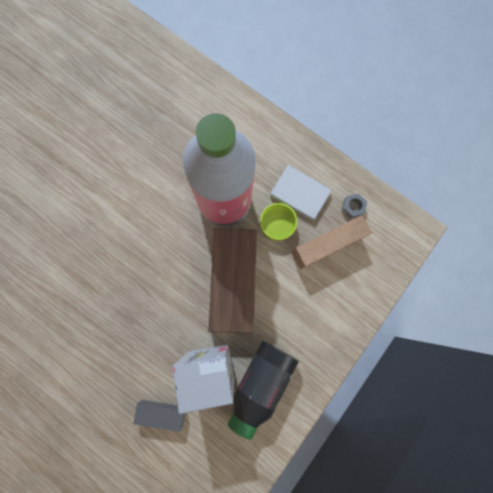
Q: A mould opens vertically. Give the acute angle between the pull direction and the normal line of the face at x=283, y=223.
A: 0°.
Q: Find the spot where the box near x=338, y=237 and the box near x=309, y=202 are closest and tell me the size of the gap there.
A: 22mm.
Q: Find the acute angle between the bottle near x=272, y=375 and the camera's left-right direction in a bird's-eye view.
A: 62°.
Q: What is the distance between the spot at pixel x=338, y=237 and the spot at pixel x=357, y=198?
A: 65mm.
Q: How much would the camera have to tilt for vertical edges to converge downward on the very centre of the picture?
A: 9°.
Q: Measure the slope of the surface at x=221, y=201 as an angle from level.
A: 90°.
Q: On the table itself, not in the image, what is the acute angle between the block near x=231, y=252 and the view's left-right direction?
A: 88°.
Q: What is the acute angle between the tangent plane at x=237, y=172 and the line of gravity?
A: 29°.
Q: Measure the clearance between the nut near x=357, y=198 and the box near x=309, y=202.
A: 19mm.
